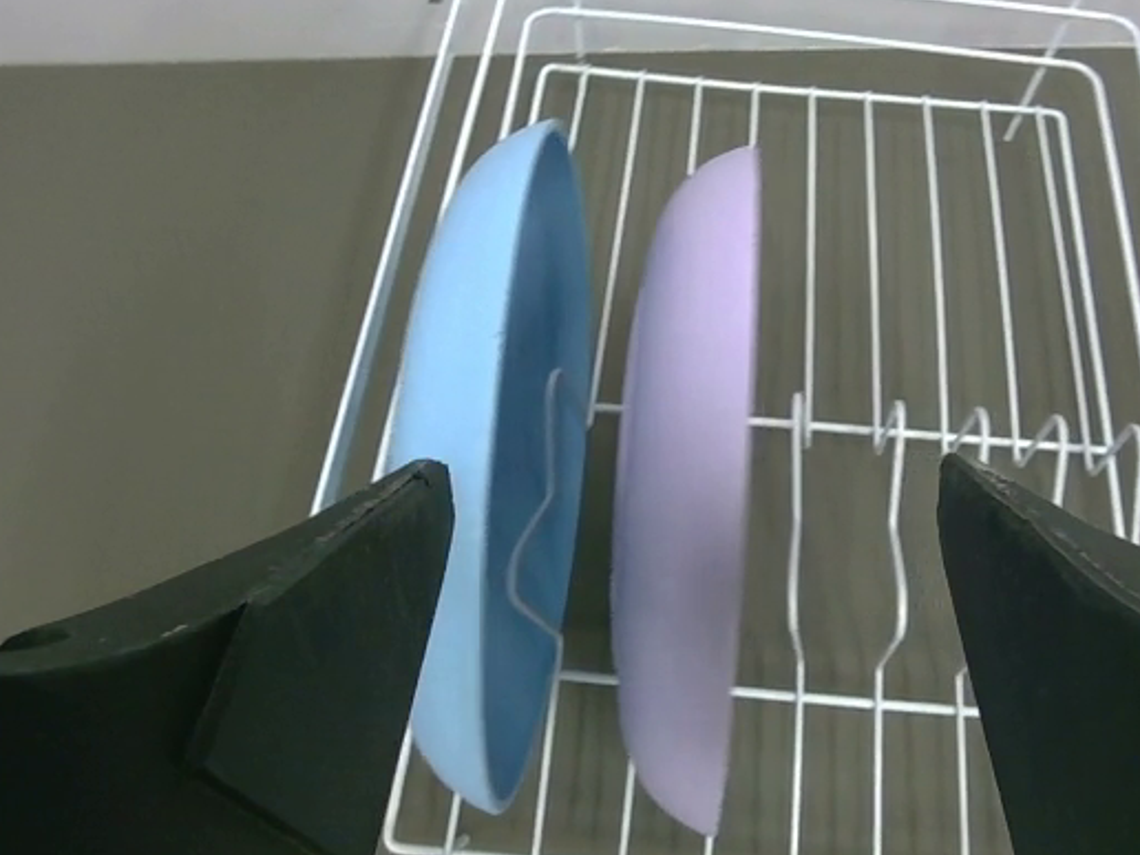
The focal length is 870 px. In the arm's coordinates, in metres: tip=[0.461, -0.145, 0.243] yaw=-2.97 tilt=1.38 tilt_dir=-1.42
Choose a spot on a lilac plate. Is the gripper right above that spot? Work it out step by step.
Lilac plate: pixel (685, 500)
Where the gripper would land: (680, 534)
Error right in the picture ≈ 0.001 m
Error up in the picture ≈ 0.006 m
Picture right, in the arm's axes = (cos(yaw), sin(yaw)) = (cos(-2.97), sin(-2.97)) = (-0.985, -0.171)
Picture up, in the arm's axes = (-sin(yaw), cos(yaw)) = (0.171, -0.985)
Move = error right × picture right + error up × picture up = 0.001 × (-0.985, -0.171) + 0.006 × (0.171, -0.985) = (0.000, -0.006) m
Goal = tip + move = (0.461, -0.145) + (0.000, -0.006) = (0.461, -0.151) m
Length of the move = √(0.000² + (-0.006)²) = 0.006 m
Lined up (within 0.02 m)? 0.006 < 0.02, so yes
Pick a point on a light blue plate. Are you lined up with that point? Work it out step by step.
Light blue plate: pixel (487, 478)
Where the gripper would land: (680, 534)
Error right in the picture ≈ -0.039 m
Error up in the picture ≈ 0.009 m
Picture right, in the arm's axes = (cos(yaw), sin(yaw)) = (cos(-2.97), sin(-2.97)) = (-0.985, -0.171)
Picture up, in the arm's axes = (-sin(yaw), cos(yaw)) = (0.171, -0.985)
Move = error right × picture right + error up × picture up = -0.039 × (-0.985, -0.171) + 0.009 × (0.171, -0.985) = (0.040, -0.002) m
Goal = tip + move = (0.461, -0.145) + (0.040, -0.002) = (0.501, -0.147) m
Length of the move = √(0.040² + (-0.002)²) = 0.040 m
Lined up (within 0.02 m)? 0.040 ≥ 0.02, so no
